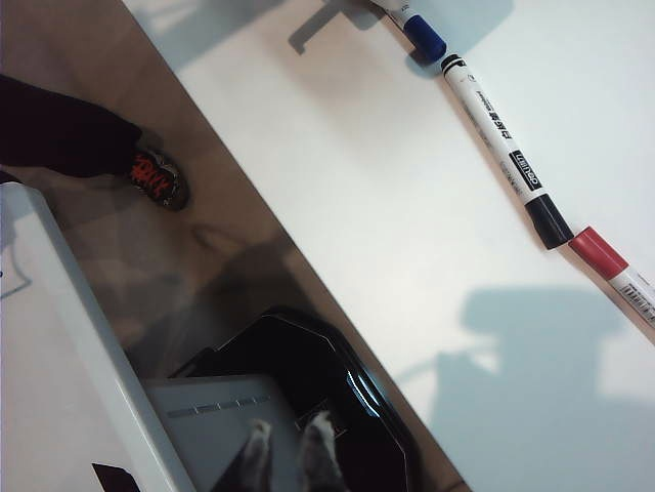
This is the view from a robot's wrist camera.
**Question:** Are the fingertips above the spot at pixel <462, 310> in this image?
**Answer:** No.

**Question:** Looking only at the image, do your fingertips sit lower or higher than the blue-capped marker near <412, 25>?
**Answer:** The fingertips are lower in the image.

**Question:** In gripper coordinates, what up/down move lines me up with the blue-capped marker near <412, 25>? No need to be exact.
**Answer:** Move the gripper 4 cm up.

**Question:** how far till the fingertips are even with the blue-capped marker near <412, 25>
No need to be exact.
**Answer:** 30 cm.

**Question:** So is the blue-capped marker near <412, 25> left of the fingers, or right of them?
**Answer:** From what I can see, right.

